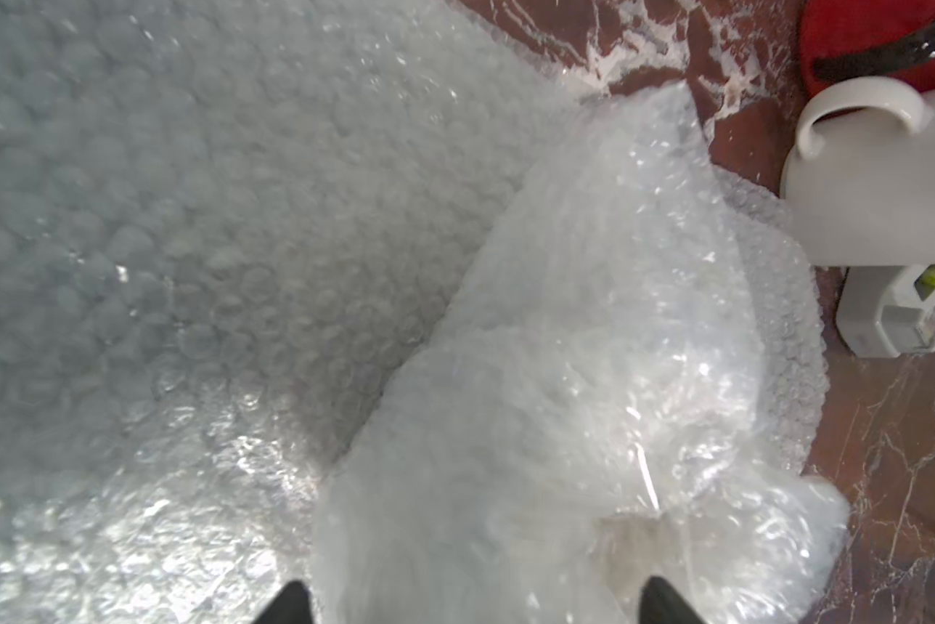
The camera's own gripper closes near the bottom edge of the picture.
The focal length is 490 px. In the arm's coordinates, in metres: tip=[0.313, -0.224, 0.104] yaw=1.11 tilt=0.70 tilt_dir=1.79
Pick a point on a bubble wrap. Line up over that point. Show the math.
Bubble wrap: at (158, 150)
Going straight down, the gripper lands at: (337, 470)
Gap right in the picture ≈ -0.048 m
Gap up in the picture ≈ 0.094 m
Picture right, in the arm's axes = (cos(yaw), sin(yaw)) = (cos(1.11), sin(1.11)) = (0.445, 0.896)
Picture up, in the arm's axes = (-sin(yaw), cos(yaw)) = (-0.896, 0.445)
Move = gap right × picture right + gap up × picture up = -0.048 × (0.445, 0.896) + 0.094 × (-0.896, 0.445) = (-0.106, -0.001) m
New position = tip + move = (0.313, -0.224) + (-0.106, -0.001) = (0.207, -0.225) m
Length of the move = √((-0.106)² + (-0.001)²) = 0.106 m
Lined up already (within 0.02 m)? 0.106 ≥ 0.02, so no
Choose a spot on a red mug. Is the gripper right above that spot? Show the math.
Red mug: at (928, 14)
Going straight down, the gripper lands at: (337, 470)
Gap right in the picture ≈ 0.272 m
Gap up in the picture ≈ 0.184 m
Picture right, in the arm's axes = (cos(yaw), sin(yaw)) = (cos(1.11), sin(1.11)) = (0.445, 0.896)
Picture up, in the arm's axes = (-sin(yaw), cos(yaw)) = (-0.896, 0.445)
Move = gap right × picture right + gap up × picture up = 0.272 × (0.445, 0.896) + 0.184 × (-0.896, 0.445) = (-0.044, 0.326) m
New position = tip + move = (0.313, -0.224) + (-0.044, 0.326) = (0.269, 0.102) m
Length of the move = √((-0.044)² + 0.326²) = 0.329 m
Lined up (within 0.02 m)? 0.329 ≥ 0.02, so no
